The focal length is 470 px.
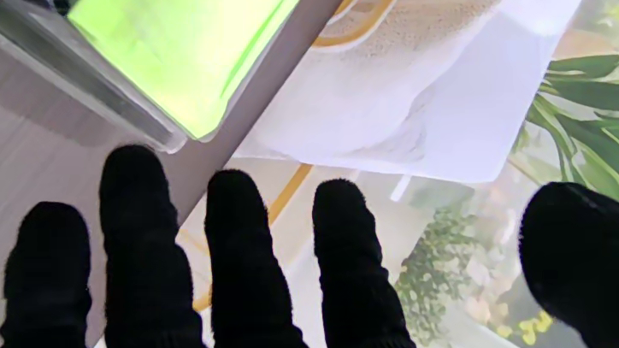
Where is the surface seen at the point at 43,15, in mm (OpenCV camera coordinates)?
(-77, -46, 125)

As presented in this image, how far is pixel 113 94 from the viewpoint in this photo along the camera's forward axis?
0.595ft

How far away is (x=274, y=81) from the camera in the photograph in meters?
0.431

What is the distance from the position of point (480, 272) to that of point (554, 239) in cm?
28.5

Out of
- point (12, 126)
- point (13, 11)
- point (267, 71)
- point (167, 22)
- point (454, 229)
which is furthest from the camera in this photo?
point (267, 71)

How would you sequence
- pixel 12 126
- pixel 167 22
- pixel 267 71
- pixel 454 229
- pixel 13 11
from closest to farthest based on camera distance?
1. pixel 13 11
2. pixel 167 22
3. pixel 12 126
4. pixel 454 229
5. pixel 267 71

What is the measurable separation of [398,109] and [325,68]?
82 mm

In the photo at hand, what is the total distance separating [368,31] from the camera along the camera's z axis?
1.476 feet

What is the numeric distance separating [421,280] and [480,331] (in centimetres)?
4.7

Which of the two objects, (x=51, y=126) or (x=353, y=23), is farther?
(x=353, y=23)

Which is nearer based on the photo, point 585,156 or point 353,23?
point 585,156

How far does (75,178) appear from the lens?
257 mm

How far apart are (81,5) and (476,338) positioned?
31.1cm

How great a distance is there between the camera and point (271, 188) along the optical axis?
0.405 m

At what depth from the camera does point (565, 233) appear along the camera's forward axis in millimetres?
76

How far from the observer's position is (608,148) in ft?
1.199

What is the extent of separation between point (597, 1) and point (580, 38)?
4.6cm

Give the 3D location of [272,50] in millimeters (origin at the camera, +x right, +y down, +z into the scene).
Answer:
(-33, -108, 402)

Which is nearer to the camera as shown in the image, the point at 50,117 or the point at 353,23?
the point at 50,117

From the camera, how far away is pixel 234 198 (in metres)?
0.132

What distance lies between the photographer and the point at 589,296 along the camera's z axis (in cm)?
7.0

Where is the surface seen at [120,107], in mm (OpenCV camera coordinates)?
(-81, -28, 190)
